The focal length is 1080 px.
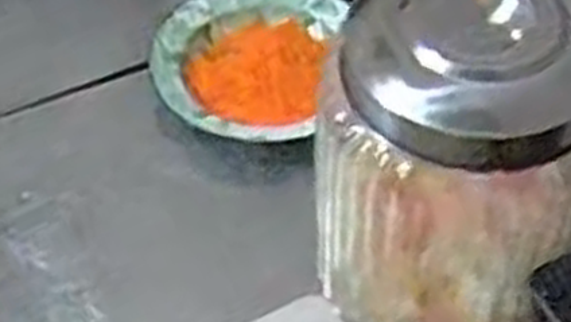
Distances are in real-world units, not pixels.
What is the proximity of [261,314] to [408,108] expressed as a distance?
27.6cm

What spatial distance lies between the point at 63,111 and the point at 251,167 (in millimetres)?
190

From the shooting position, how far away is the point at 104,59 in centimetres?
131.2

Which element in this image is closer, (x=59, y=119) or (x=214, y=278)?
(x=214, y=278)

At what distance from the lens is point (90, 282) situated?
0.93 meters

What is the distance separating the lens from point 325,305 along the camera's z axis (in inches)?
34.15

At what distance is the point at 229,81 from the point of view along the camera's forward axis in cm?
105.4

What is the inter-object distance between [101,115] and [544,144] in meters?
0.48

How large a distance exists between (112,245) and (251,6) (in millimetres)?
299

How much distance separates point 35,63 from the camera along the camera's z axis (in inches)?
52.50

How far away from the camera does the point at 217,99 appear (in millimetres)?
1044

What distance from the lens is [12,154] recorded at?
1011 mm

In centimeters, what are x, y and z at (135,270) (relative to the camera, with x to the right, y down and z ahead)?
(-12.7, 9.3, 93.7)

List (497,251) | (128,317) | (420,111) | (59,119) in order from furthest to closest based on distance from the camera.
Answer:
(59,119)
(128,317)
(497,251)
(420,111)

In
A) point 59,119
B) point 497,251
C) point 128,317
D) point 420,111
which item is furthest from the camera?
point 59,119

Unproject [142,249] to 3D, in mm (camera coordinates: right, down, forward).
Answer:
(-123, 77, 950)

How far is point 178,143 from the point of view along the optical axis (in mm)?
1007

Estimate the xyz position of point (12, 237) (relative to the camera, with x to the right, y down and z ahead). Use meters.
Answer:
(-0.234, 0.067, 0.956)

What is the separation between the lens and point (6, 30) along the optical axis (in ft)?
4.39

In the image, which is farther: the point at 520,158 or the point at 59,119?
the point at 59,119

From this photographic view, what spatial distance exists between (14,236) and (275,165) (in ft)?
0.76

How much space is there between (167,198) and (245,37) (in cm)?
20.0

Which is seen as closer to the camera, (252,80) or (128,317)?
(128,317)
